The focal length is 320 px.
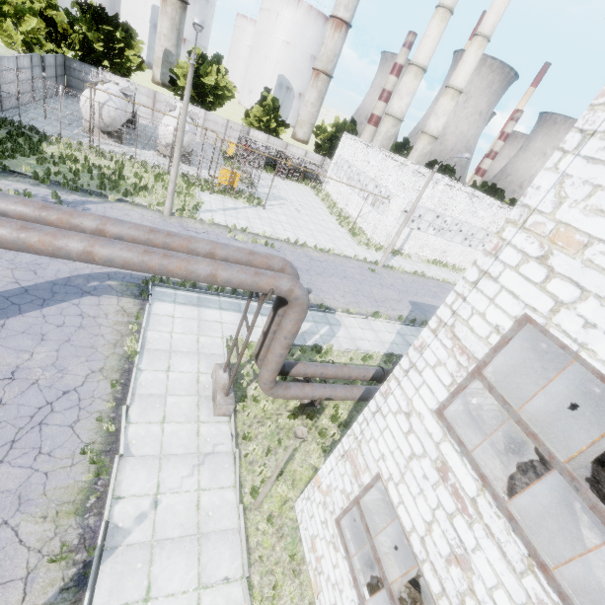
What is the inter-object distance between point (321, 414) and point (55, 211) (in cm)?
1002

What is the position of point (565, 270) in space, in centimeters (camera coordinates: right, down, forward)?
(316, -38, 381)

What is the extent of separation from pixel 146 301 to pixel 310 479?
9.46m

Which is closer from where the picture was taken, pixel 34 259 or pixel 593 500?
pixel 593 500

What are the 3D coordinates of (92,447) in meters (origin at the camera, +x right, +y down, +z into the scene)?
(-5.44, 3.75, 8.20)

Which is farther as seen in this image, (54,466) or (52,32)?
(52,32)

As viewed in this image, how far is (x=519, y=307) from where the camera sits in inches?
166

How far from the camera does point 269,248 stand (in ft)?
73.4

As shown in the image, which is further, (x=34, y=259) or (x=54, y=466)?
(x=34, y=259)

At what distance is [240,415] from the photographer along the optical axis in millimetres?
10608

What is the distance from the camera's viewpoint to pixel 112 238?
7.10m

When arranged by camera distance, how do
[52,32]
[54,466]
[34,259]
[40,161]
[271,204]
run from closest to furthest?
[54,466]
[34,259]
[40,161]
[271,204]
[52,32]

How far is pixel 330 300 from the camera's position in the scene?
63.9 feet

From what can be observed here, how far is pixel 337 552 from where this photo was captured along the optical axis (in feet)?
22.7

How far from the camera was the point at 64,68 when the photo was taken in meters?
34.8

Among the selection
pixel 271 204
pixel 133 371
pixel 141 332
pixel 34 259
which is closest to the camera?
pixel 133 371

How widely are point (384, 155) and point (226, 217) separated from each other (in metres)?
19.8

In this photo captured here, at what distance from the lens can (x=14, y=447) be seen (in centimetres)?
758

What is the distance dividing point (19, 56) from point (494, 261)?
38491 millimetres

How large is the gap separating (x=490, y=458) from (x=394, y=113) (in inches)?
1917

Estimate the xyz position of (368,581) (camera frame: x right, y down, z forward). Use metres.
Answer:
(1.57, 6.60, 7.53)

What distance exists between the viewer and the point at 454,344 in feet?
16.5

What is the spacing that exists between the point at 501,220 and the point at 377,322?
2619 centimetres
